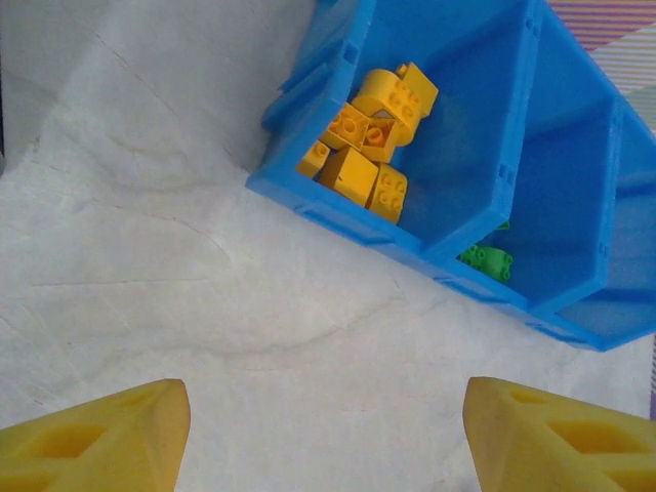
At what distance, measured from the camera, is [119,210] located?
0.835 feet

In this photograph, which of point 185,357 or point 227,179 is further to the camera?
point 227,179

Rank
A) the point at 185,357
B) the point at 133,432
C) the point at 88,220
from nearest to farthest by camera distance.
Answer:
1. the point at 133,432
2. the point at 88,220
3. the point at 185,357

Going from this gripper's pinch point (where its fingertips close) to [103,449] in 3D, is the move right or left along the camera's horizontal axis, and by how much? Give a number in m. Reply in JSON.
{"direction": "left", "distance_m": 0.034}

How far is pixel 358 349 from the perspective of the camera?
346 millimetres

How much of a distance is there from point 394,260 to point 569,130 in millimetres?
243

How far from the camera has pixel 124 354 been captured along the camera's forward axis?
0.822ft

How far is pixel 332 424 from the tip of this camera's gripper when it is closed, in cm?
25.9

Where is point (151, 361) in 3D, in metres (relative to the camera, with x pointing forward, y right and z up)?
(0.259, -0.110, -0.074)

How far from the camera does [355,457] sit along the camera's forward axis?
0.337 m

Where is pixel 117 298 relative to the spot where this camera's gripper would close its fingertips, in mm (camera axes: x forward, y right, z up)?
(158, -129, 3)

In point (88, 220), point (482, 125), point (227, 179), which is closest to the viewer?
point (88, 220)

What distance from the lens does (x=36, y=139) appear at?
233 mm

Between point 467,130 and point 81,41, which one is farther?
point 467,130

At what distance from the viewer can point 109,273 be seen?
249 mm

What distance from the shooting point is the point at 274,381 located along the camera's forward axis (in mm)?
303

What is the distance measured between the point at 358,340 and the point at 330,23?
0.813ft

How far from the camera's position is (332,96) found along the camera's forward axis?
21.4 cm

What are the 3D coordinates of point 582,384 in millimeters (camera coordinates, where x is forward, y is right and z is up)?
(543, 355, -188)

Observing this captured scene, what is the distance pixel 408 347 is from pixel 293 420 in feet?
0.425

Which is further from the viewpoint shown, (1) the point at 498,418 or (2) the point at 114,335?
(2) the point at 114,335

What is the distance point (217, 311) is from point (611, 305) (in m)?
0.455

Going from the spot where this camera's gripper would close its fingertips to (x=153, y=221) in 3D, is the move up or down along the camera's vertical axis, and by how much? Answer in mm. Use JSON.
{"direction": "up", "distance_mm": 52}

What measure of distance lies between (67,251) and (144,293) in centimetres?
5.1

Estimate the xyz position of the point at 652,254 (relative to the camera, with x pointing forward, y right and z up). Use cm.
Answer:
(45.5, 37.7, -0.8)

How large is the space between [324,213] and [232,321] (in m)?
0.102

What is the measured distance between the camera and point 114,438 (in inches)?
2.51
